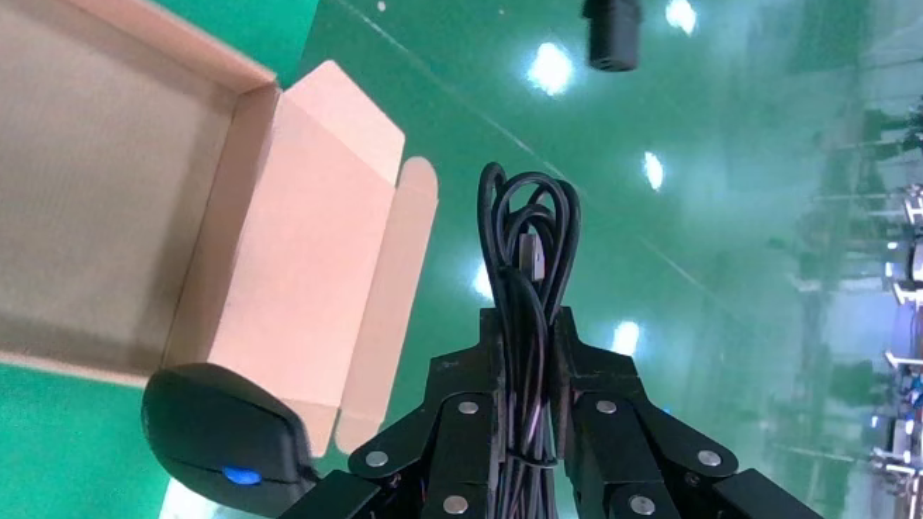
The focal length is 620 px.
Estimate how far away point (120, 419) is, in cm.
41.1
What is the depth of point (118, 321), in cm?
40.5
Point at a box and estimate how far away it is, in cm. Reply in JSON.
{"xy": [149, 221], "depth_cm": 41.7}
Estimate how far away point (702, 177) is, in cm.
217.1
